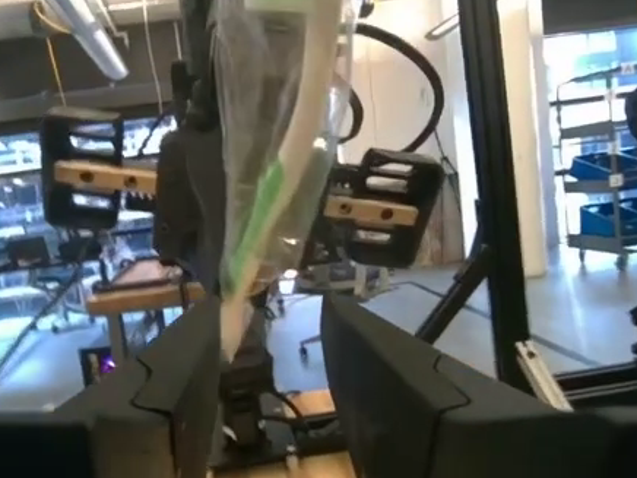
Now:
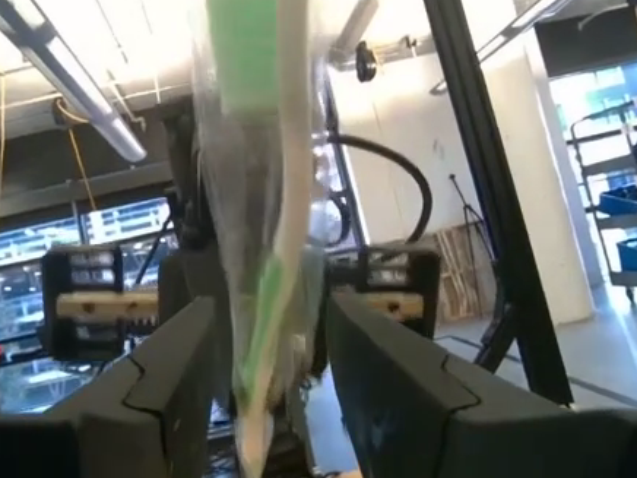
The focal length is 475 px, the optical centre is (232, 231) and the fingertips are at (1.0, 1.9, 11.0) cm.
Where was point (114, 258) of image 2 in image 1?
[115, 130]
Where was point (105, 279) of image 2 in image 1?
[105, 149]
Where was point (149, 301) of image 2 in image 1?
[148, 178]
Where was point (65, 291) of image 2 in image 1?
[62, 158]
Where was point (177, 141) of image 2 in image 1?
[196, 7]
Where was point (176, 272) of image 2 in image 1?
[177, 153]
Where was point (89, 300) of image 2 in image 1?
[87, 169]
